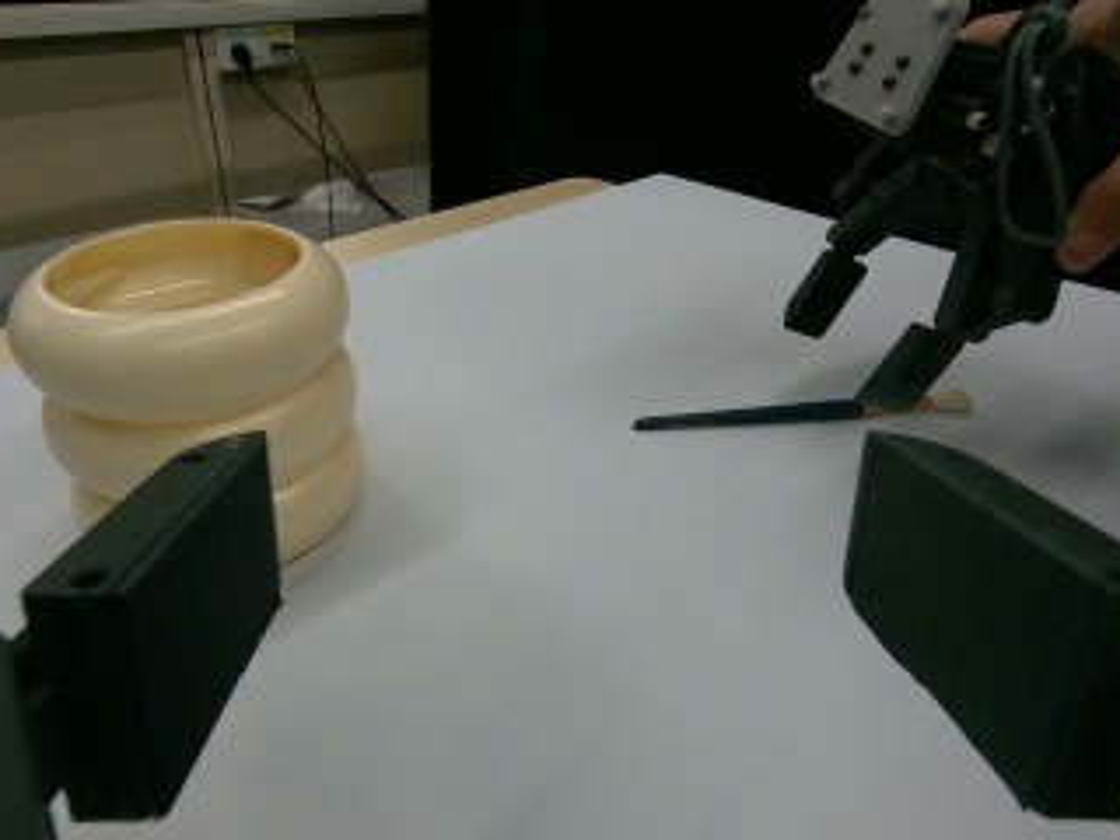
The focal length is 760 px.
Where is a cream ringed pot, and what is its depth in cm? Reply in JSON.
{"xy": [176, 323], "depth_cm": 21.0}
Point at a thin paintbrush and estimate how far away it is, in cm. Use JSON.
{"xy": [953, 404], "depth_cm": 37.4}
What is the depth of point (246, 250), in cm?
27.7
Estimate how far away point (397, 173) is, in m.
1.84
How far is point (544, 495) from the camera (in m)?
0.31
